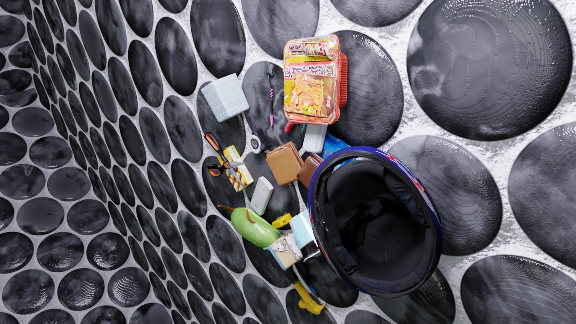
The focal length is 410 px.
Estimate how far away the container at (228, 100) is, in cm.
120.9
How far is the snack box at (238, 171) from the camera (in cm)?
137.7
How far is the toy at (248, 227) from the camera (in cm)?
137.7
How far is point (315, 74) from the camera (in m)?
0.87
